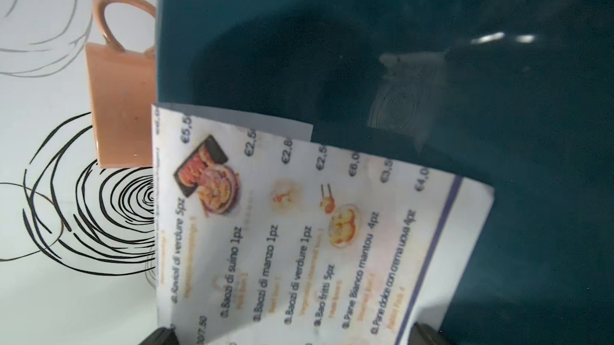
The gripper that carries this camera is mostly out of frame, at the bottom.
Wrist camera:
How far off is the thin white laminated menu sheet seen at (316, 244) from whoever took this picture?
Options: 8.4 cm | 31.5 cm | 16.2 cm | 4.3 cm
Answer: 8.4 cm
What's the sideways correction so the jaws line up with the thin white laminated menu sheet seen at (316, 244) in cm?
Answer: right 0.7 cm
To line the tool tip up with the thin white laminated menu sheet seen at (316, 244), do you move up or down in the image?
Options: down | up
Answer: up
